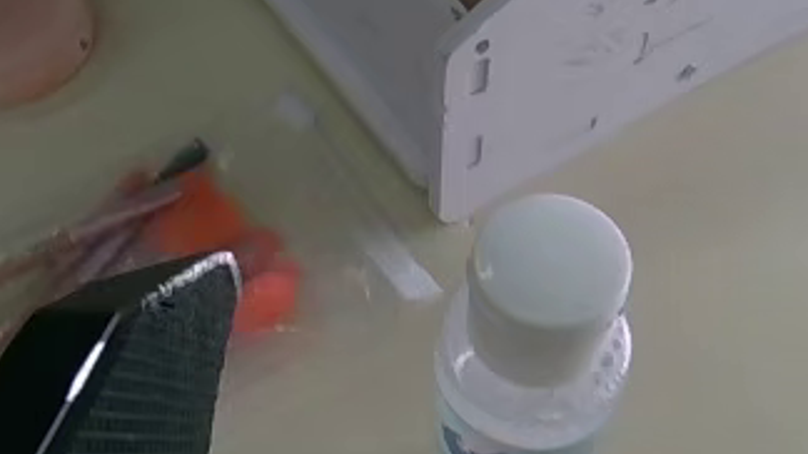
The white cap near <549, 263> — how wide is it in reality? 22 millimetres.
